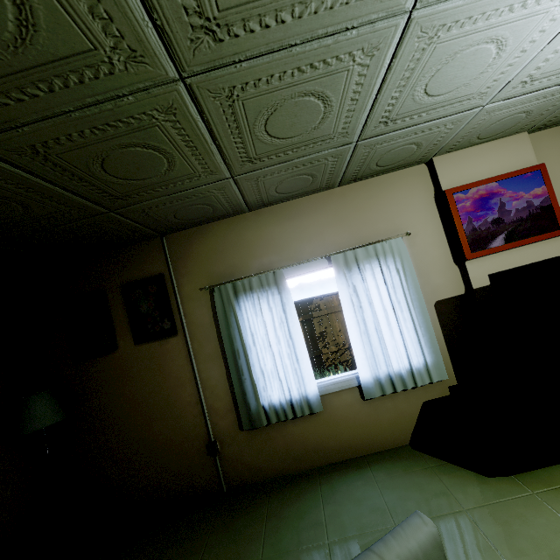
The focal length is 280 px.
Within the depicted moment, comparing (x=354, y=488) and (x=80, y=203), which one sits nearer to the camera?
(x=80, y=203)

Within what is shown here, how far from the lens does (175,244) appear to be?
10.2 feet

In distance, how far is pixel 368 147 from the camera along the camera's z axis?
2.30m

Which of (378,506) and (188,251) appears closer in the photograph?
(378,506)

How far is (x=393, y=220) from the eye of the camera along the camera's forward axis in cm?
302

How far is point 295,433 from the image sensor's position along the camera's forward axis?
295 cm

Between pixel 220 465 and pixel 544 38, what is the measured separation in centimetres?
416

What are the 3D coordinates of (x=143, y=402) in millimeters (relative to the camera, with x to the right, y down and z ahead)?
(-1486, 1334, 3039)

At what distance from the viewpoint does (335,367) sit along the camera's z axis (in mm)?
7680

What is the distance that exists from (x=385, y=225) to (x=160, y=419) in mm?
3207

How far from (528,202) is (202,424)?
160 inches

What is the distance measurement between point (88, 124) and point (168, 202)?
103 cm

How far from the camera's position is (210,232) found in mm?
3107

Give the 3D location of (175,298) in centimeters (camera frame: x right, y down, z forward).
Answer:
(-115, 21, 309)

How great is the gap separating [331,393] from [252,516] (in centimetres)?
128

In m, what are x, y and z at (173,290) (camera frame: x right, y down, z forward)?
(-1.17, 0.12, 3.09)

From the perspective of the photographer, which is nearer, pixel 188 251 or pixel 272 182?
pixel 272 182

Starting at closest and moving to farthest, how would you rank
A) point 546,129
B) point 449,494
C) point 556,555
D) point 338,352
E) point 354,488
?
point 556,555 → point 449,494 → point 354,488 → point 546,129 → point 338,352

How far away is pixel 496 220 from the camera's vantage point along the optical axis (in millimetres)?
2811

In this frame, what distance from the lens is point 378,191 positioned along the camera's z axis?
10.00 feet

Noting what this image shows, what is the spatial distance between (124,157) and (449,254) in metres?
3.05

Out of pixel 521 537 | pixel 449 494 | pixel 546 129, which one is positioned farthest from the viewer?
pixel 546 129

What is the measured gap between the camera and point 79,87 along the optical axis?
3.63ft
